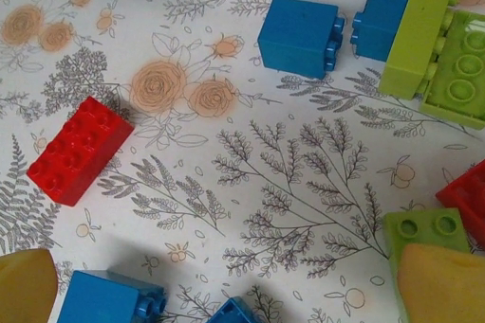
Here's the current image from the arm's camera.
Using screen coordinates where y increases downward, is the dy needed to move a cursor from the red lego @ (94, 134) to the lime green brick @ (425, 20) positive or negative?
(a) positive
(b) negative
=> (b) negative
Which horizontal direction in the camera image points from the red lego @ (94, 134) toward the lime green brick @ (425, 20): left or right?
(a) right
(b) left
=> (a) right
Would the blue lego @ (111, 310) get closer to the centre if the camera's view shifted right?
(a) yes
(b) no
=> (b) no
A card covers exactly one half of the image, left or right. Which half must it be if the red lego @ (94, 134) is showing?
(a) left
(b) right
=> (b) right
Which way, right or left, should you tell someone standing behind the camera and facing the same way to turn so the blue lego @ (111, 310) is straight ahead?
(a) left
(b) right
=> (a) left
